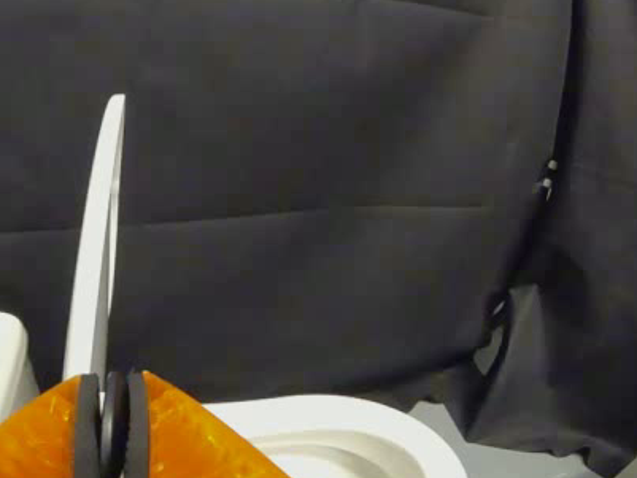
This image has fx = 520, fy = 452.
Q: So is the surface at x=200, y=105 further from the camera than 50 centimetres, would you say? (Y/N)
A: Y.
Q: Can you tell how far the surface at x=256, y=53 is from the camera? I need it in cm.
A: Approx. 70.2 centimetres.
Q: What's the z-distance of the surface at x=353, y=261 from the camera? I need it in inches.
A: Approx. 37.8 inches.
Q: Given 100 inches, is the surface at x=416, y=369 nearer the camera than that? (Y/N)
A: Y.
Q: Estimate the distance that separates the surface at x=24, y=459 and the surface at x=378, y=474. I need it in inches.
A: Approx. 25.1 inches.
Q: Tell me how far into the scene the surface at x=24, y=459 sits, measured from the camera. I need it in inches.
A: Approx. 3.5 inches.
